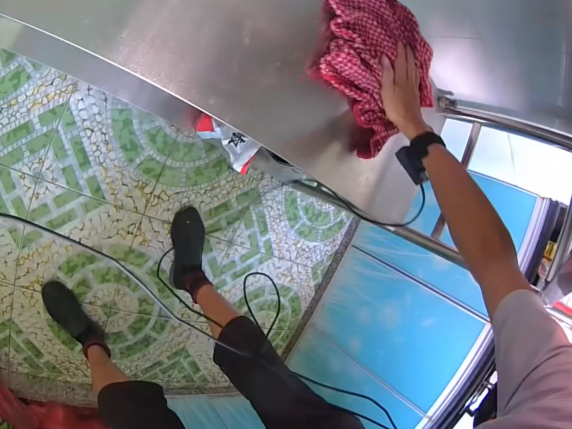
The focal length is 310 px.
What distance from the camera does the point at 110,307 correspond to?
30.67 inches

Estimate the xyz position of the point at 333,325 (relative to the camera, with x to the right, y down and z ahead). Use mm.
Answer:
(188, 428, 1139)

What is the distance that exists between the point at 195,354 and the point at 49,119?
0.908 meters

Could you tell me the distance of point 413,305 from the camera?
985 mm

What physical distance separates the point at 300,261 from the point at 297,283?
3.88 inches

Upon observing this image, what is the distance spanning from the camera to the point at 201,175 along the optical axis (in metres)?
0.835

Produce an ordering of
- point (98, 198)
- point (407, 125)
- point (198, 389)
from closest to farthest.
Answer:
point (407, 125) < point (98, 198) < point (198, 389)

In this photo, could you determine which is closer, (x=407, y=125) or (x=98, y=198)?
(x=407, y=125)

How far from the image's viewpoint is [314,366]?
112.2 cm

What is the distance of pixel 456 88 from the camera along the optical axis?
0.600 metres

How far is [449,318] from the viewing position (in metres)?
0.892

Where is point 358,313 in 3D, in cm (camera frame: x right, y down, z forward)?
(27.1, 36.2, 108.4)

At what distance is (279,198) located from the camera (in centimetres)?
104.1

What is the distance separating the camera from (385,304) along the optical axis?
3.404 feet

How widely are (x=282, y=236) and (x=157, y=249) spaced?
452mm

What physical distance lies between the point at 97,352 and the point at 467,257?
2.558ft

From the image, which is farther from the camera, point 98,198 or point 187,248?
point 187,248

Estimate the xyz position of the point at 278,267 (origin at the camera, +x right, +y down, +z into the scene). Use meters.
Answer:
(-0.027, 0.197, 1.136)

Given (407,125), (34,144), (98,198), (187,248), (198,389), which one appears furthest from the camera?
(198,389)

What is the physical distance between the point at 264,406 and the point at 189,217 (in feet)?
1.740

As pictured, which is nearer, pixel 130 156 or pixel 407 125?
pixel 407 125

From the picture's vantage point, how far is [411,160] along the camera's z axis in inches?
18.18

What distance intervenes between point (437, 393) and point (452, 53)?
38.71 inches
